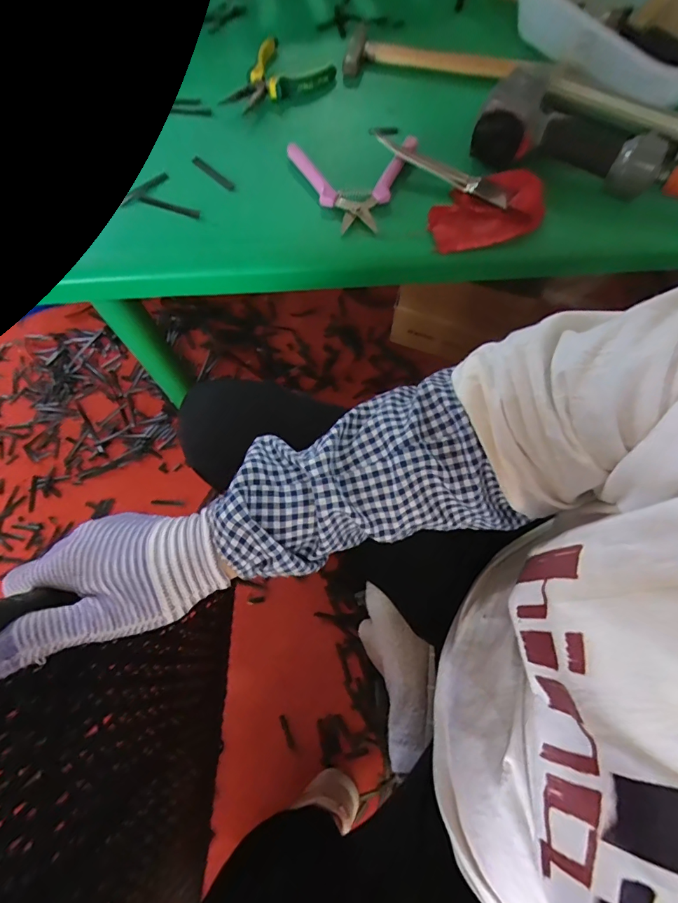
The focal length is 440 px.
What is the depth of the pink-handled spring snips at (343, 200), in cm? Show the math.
Edges: (287, 147), (417, 147)
Physical size across the view ≈ 14.5 cm
Size in pixels = 417 − 287 = 130 px
Distance from the camera = focal length × physical size / size in pixels = 440 × 14.5 / 130 = 49.1 cm
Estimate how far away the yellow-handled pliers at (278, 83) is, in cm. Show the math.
Edges: (259, 47), (335, 81)
Physical size across the view ≈ 10.4 cm
Size in pixels = √((335 − 259)² + (81 − 47)²) = 83 px
Distance from the camera = focal length × physical size / size in pixels = 440 × 10.4 / 83 = 55.1 cm
